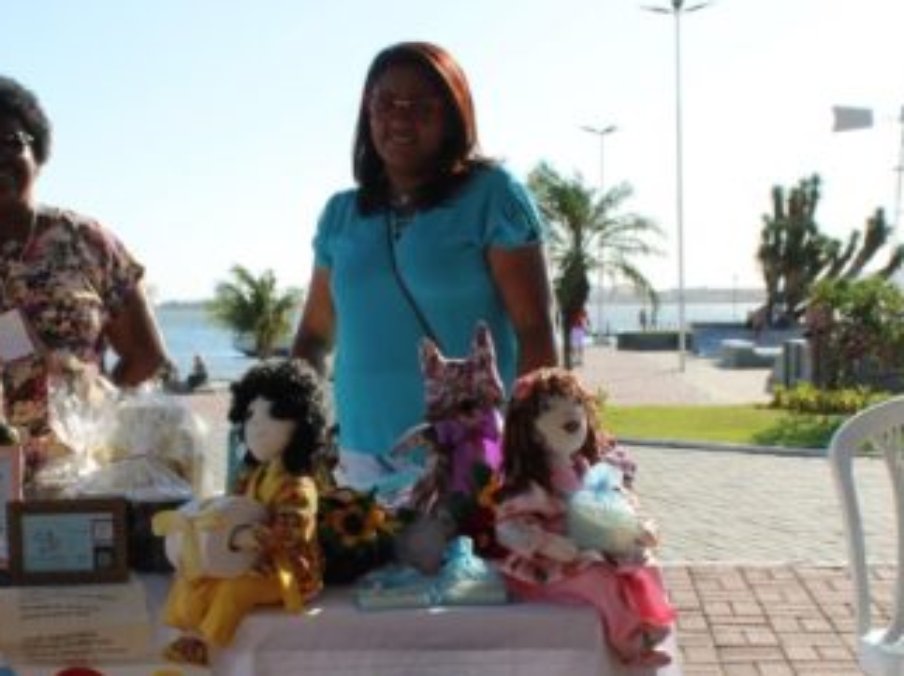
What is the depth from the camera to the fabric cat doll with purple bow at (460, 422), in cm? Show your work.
Edge pixels: (484, 325), (456, 531)
Physical span parallel to the image plane ~ 36.3 cm
Span in pixels = sqrt((484 - 456)**2 + (531 - 325)**2) = 208 px
Focal length ~ 1320 px
Depth = focal length * physical span / span in pixels = 1320 * 36.3 / 208 = 230.4 cm
